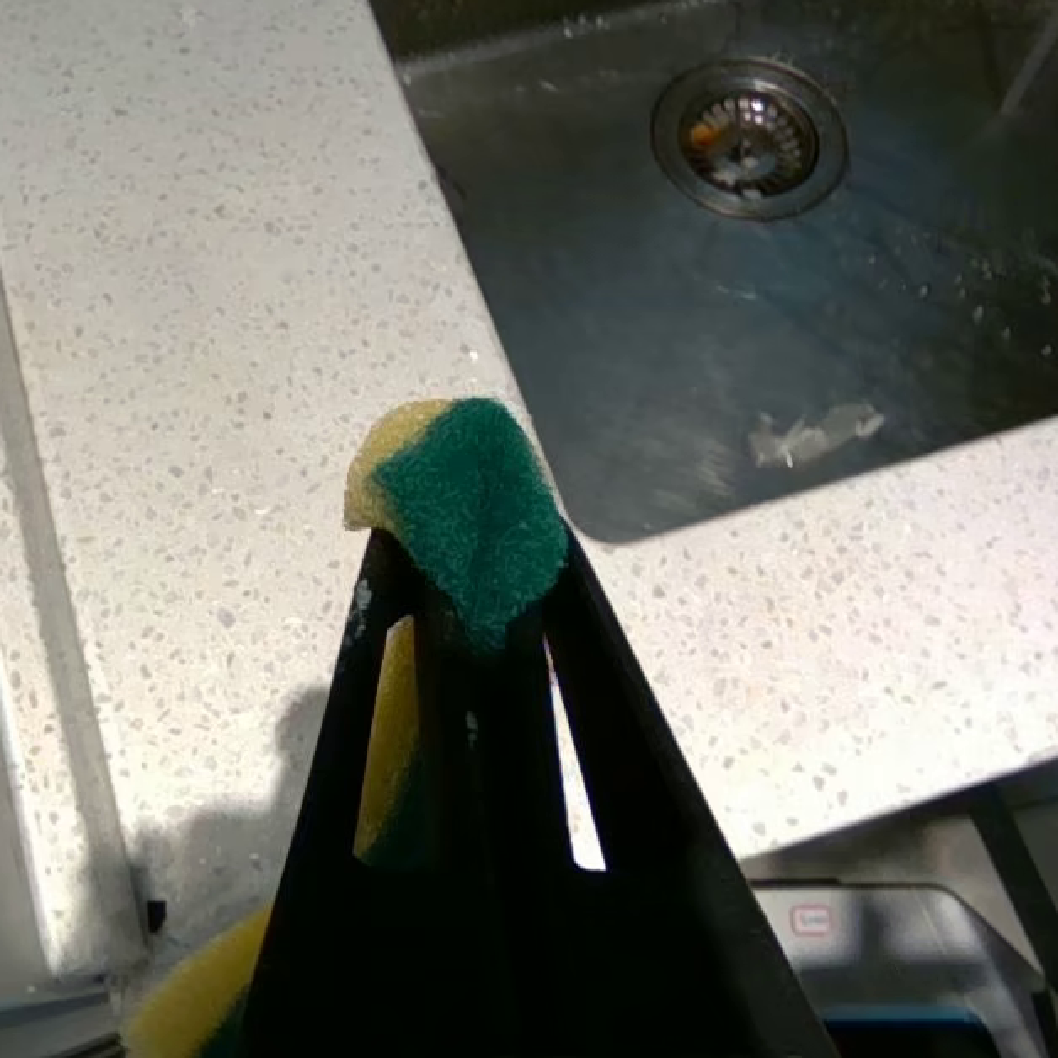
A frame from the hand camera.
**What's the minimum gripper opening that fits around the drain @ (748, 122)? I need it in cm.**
It's about 12.1 cm across.

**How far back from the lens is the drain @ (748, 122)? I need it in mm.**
Its depth is about 680 mm.

